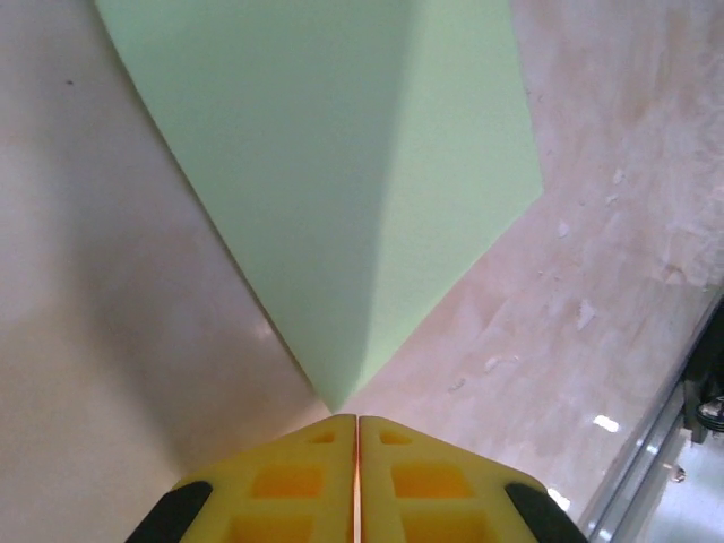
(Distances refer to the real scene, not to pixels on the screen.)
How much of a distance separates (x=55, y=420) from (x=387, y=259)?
0.068 meters

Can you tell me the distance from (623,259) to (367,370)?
5.84 inches

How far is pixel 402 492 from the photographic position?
0.070 m

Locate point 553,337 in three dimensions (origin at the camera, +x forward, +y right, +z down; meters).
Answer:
(0.161, 0.072, 0.023)

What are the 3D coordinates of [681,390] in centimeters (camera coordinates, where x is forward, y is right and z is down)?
(28.9, 21.5, 7.6)

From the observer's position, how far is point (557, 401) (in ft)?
0.558

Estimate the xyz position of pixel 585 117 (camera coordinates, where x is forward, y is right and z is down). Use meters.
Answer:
(0.152, 0.080, -0.055)

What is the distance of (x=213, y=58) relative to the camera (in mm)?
71

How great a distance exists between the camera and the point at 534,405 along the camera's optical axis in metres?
0.159

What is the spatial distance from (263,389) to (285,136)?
0.158 feet

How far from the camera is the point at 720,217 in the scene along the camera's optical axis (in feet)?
0.941

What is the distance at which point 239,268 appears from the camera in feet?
0.262

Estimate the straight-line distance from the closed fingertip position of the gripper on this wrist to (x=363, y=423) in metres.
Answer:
0.010

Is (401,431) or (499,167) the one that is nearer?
(401,431)

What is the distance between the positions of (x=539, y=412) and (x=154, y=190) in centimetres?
15.0

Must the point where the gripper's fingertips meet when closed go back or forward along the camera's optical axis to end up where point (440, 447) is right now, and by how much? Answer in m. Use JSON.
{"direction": "back", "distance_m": 0.017}

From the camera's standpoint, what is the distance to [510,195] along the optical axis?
0.130m

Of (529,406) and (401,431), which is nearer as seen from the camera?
(401,431)

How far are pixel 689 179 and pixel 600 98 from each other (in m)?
0.121

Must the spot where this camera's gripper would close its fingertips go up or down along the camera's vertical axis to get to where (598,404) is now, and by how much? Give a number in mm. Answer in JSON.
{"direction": "down", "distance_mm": 24}

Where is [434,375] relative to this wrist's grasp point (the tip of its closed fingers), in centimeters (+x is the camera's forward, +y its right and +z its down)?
(2.6, 2.1, -0.7)

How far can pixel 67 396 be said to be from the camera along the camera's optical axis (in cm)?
6.5

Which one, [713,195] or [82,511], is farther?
[713,195]

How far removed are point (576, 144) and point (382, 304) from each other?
9.9 cm

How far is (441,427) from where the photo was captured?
0.410 ft

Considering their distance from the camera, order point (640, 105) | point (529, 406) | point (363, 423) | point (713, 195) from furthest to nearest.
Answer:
point (713, 195) → point (640, 105) → point (529, 406) → point (363, 423)

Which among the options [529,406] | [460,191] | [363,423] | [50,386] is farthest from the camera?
[529,406]
